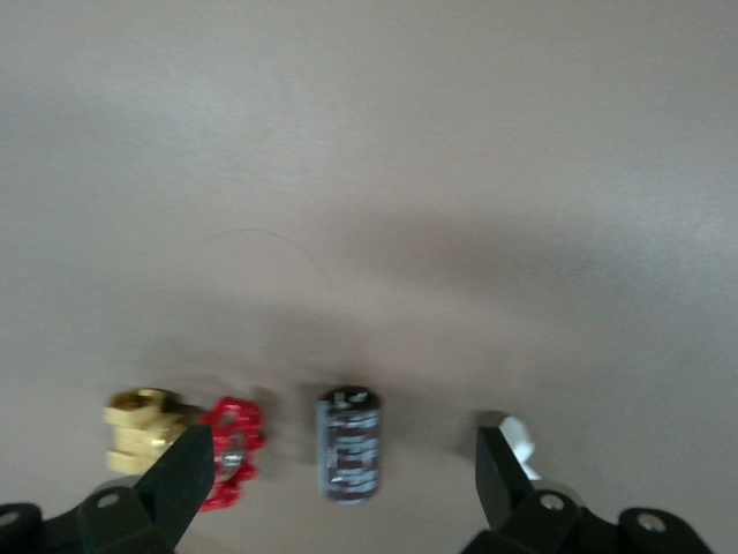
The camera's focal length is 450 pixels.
1. Distance from the point at (105, 139) to the capacitor @ (347, 447)?
18.0 centimetres
2. Report the depth value at the capacitor @ (347, 447).
20.0 centimetres
3. whether the point at (648, 537) is farther from the viewer than the brass valve @ (140, 435)
Write 1 for yes and 0 for no.
0
